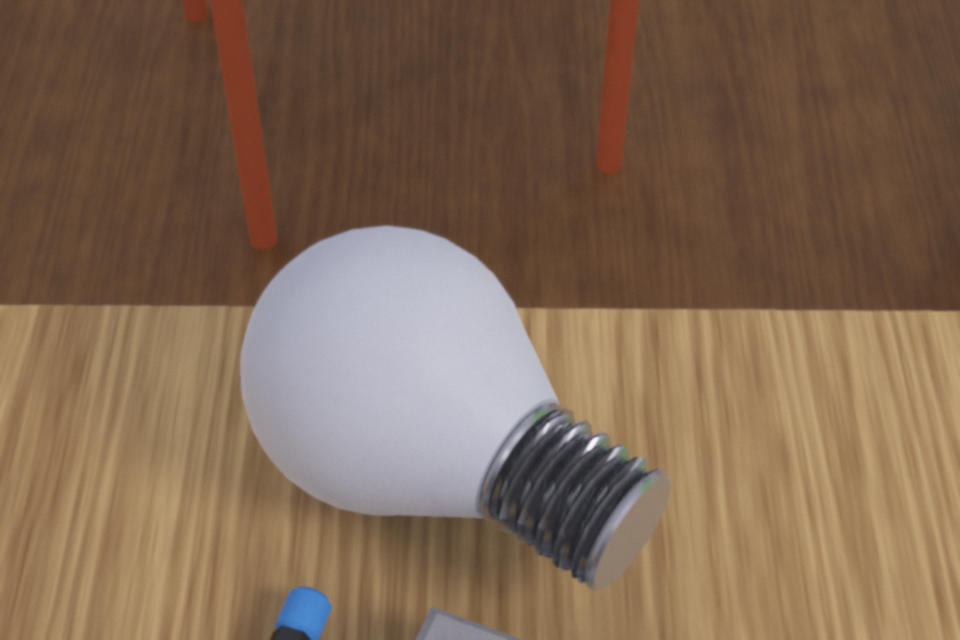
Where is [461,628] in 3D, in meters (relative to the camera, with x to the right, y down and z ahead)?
(-0.003, 0.056, 0.276)

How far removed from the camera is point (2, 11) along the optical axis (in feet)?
5.910

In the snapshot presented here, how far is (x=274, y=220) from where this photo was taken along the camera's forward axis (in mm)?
1546

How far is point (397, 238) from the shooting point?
0.931ft

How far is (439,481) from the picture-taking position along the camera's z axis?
273 millimetres

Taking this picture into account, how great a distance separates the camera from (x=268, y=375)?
276 millimetres

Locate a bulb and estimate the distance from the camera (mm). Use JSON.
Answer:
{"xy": [434, 403], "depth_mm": 269}

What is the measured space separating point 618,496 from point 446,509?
0.034 meters

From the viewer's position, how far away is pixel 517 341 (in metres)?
0.282

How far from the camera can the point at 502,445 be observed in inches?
10.69

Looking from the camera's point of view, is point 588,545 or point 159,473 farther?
point 159,473

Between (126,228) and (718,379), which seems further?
(126,228)

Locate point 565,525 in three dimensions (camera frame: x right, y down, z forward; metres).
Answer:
(0.015, 0.036, 0.266)

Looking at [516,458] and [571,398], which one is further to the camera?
[571,398]

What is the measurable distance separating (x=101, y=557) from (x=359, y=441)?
0.067m

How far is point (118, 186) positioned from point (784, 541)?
1398 millimetres

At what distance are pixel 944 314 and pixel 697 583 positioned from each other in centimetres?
9.3

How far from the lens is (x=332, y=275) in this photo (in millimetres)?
276
